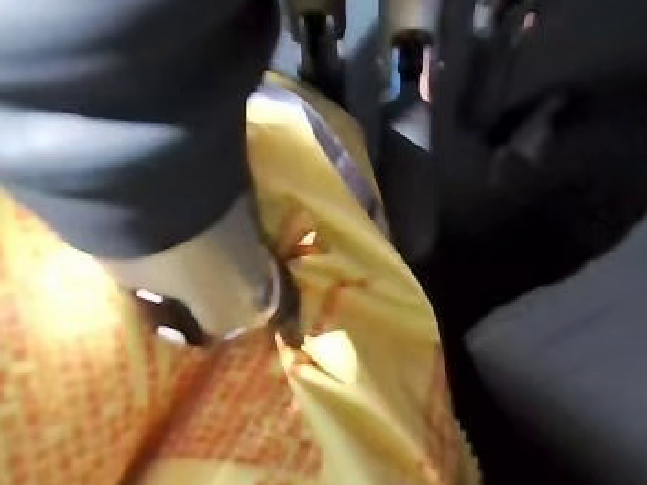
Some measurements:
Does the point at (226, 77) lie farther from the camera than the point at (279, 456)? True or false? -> false
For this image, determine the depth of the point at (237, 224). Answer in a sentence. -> The z-distance from the camera to the point at (237, 224) is 3.2 inches.
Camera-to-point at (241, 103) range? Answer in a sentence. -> The camera is separated from the point at (241, 103) by 2.6 inches.
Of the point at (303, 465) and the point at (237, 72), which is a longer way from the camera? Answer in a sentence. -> Out of the point at (303, 465) and the point at (237, 72), the one further from the camera is the point at (303, 465).
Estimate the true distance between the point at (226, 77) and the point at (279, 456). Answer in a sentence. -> The real-world distance between the point at (226, 77) and the point at (279, 456) is approximately 2.5 inches.
